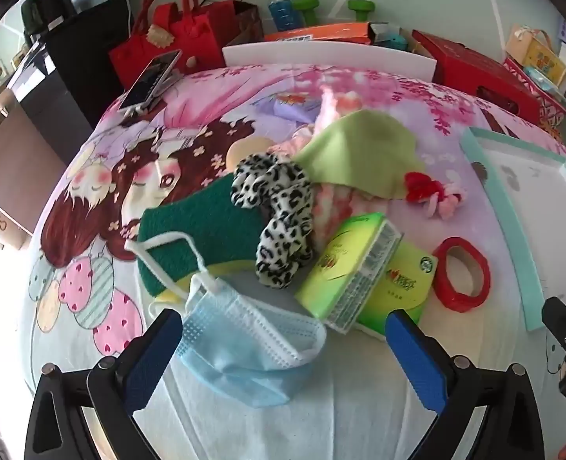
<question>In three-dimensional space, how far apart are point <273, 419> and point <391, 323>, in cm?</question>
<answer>9.1 centimetres</answer>
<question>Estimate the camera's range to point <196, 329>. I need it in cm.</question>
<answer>10.5 centimetres</answer>
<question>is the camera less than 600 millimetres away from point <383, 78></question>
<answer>yes</answer>
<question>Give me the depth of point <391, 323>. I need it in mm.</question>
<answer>95 millimetres</answer>
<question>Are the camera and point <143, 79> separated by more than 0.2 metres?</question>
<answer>yes</answer>
